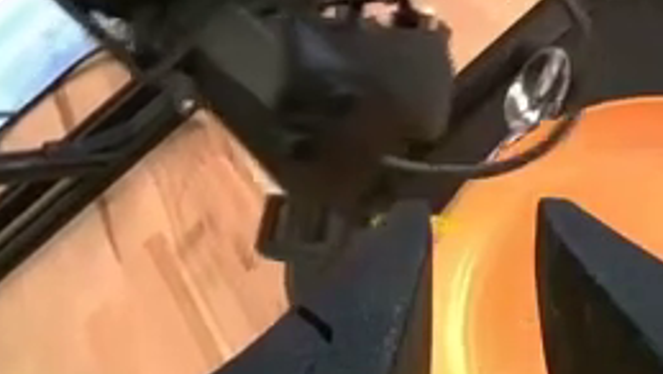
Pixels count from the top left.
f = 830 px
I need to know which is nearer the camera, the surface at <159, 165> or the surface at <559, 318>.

surface at <559, 318>

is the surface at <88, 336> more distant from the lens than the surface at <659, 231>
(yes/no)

yes

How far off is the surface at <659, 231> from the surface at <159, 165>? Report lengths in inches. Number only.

17

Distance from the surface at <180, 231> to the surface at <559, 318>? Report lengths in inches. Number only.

24

